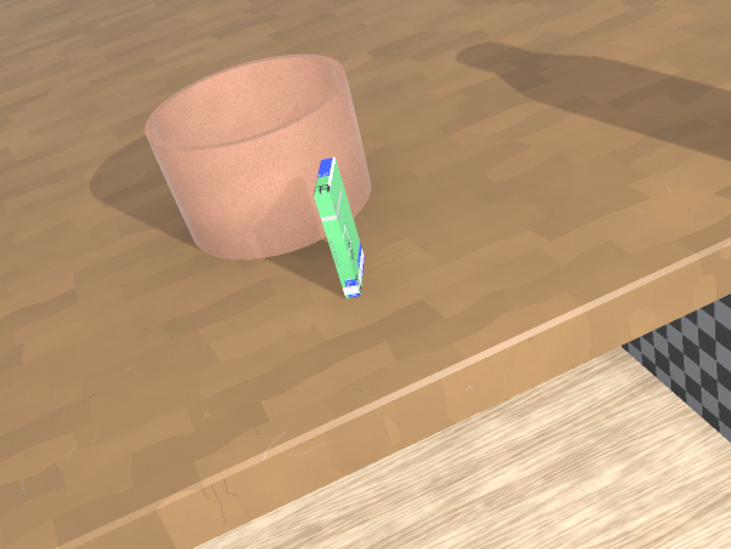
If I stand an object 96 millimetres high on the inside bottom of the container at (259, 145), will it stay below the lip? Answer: no
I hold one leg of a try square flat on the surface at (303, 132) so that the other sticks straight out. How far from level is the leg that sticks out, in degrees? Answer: 1°
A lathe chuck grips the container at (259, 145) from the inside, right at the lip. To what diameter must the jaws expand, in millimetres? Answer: 99 millimetres
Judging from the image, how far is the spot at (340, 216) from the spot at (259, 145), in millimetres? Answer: 60 millimetres
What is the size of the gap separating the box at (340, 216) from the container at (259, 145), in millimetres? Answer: 29 millimetres
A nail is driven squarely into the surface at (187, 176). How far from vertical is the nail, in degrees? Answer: 88°
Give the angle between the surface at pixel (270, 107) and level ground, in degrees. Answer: 88°
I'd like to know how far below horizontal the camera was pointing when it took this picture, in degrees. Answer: 33°
